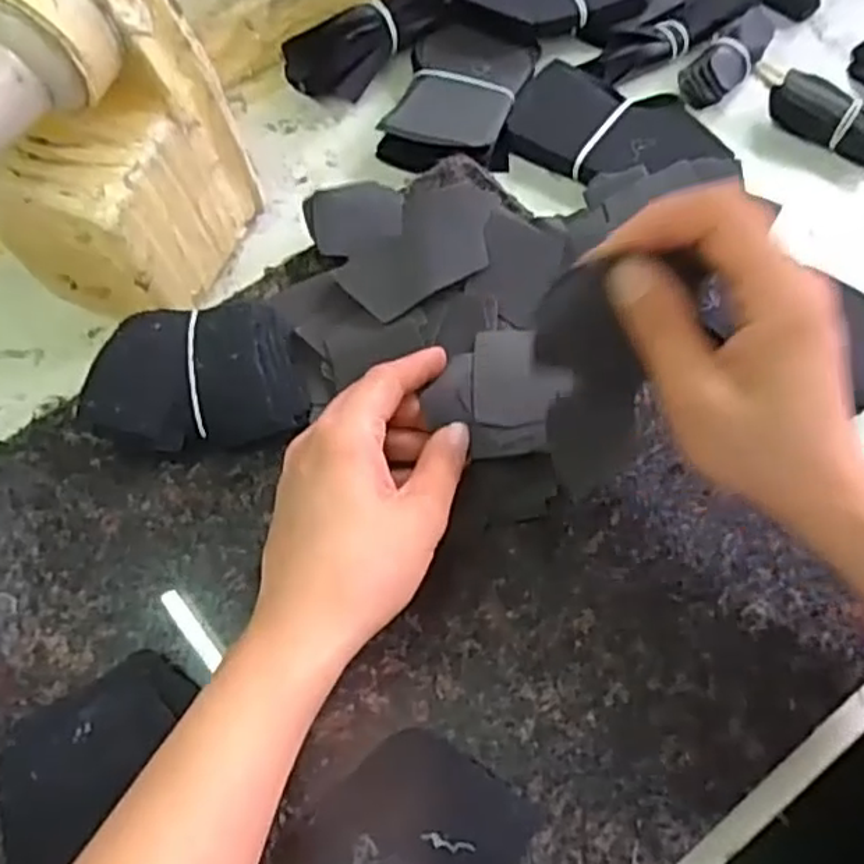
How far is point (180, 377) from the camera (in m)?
0.402
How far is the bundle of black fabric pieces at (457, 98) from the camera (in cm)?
53.4
